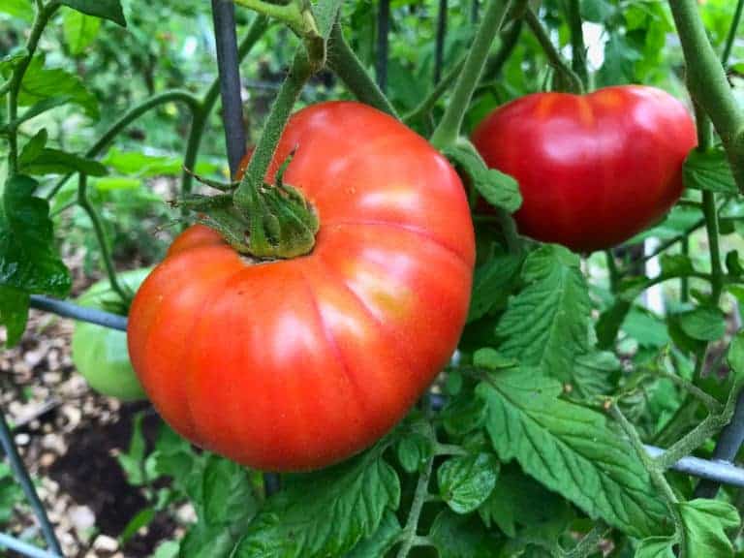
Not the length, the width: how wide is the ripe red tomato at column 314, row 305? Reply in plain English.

Maybe 4.2 in.

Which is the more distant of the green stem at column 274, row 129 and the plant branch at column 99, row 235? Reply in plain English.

Farther: the plant branch

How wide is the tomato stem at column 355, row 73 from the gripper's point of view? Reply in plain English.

Something like 0.3 in.

